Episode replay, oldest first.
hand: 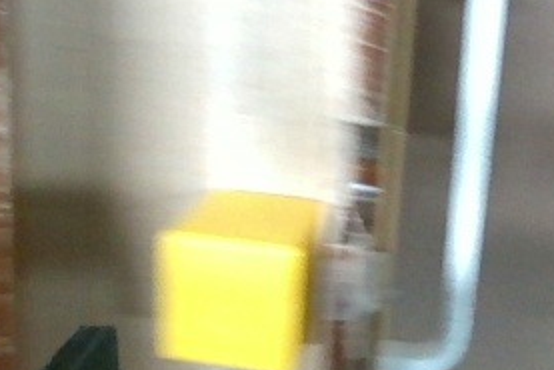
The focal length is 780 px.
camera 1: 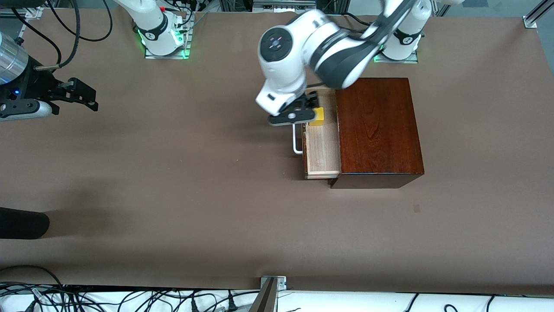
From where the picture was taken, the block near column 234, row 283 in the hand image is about 10.7 inches away.
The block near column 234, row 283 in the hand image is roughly 2.2 inches across.
